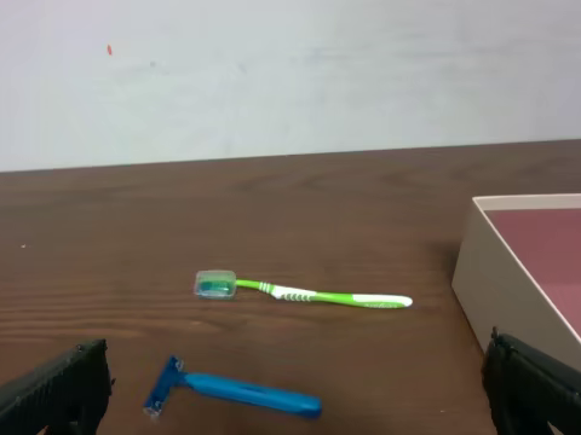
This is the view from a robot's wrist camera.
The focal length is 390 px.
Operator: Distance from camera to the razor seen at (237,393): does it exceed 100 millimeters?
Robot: Yes.
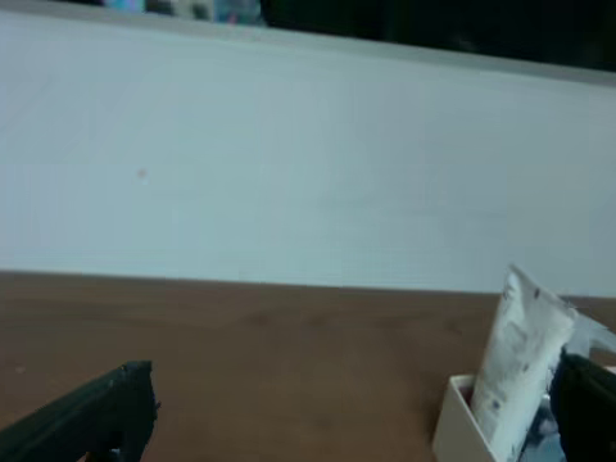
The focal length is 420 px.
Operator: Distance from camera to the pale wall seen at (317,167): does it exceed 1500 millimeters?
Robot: No.
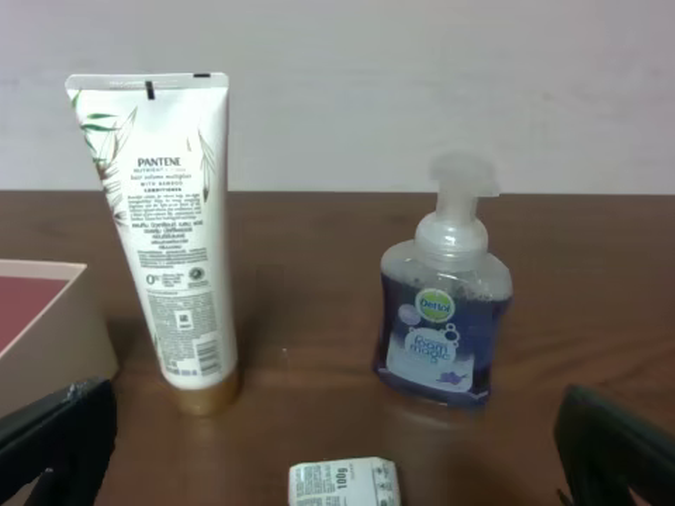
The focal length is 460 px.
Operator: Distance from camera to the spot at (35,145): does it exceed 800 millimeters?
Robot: No.
